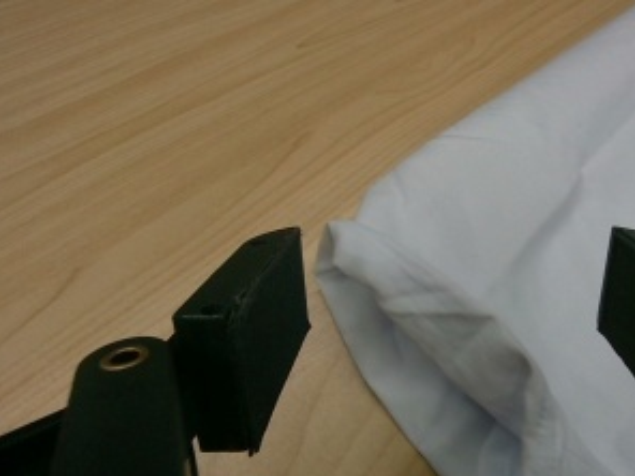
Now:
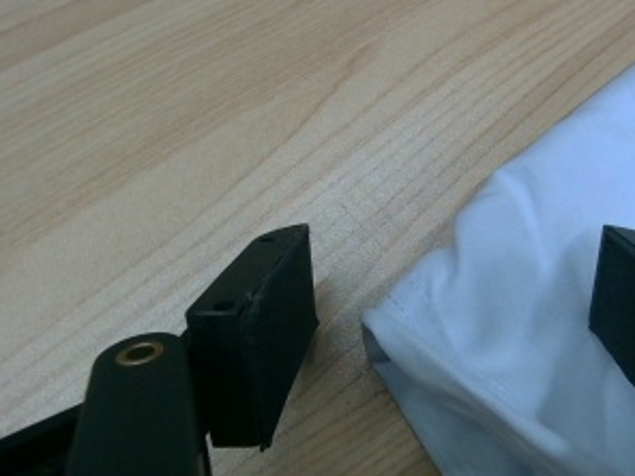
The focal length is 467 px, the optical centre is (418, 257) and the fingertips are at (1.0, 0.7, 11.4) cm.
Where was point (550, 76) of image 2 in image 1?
[416, 142]
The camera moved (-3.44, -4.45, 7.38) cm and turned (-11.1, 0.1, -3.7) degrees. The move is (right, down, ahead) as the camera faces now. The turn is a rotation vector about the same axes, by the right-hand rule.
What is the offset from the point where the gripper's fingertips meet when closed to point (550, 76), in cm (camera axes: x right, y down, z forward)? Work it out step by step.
Same point in image 1: (416, 142)
Lens distortion: small
With the camera's turn undone = (416, 142) rotated by (11.1, -0.1, 3.7) degrees = (426, 40)
Disparity in x = 426 − 550 = -124 px
Pixels from centre = 426 − 418 = 8 px
Depth = (focal length × move right − pixels from centre × move ahead) ÷ disparity = (467 × (-3.44) − 8 × 7.38) ÷ (-124) = (-1606.48 − 59.04) ÷ (-124) = -1665.52 ÷ (-124) = 13.4 cm
Right of the camera = (x − centre x) × depth ÷ focal length = (550 − 418) × 13.4 ÷ 467 = 3.8 cm
Down from the camera = (y − centre y) × depth ÷ focal length = (76 − 257) × 13.4 ÷ 467 = -5.2 cm
Offset = (right, down, depth) − fingertips = (3.8, -5.2, 13.4) − (1.0, 0.7, 11.4) = (2.8, -5.9, 2.0) cm
Would closing now pinch that exact spot? no
